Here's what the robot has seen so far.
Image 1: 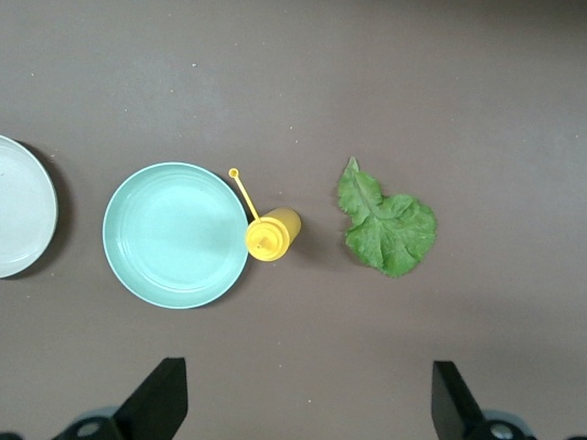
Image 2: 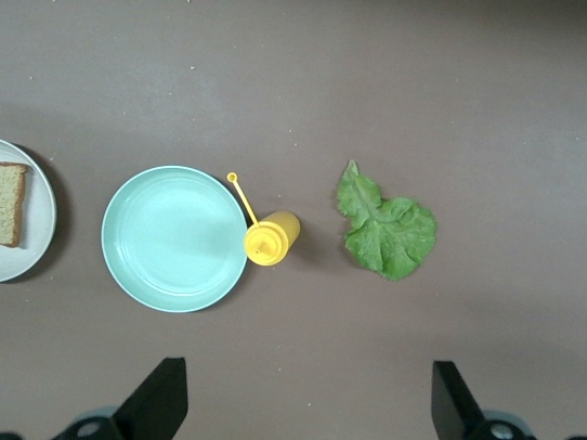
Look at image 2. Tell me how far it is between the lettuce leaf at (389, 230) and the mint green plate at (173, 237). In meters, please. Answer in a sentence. The real-world distance between the lettuce leaf at (389, 230) and the mint green plate at (173, 237) is approximately 0.30 m.
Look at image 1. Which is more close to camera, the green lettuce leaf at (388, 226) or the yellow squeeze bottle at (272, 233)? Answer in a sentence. Of the green lettuce leaf at (388, 226) and the yellow squeeze bottle at (272, 233), the lower depth value goes to the yellow squeeze bottle.
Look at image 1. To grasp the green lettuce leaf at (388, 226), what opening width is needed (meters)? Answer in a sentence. Edge to edge, the green lettuce leaf at (388, 226) spans 0.10 m.
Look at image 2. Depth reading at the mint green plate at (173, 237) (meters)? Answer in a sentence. Relative to the camera, the mint green plate at (173, 237) sits at a depth of 0.58 m.
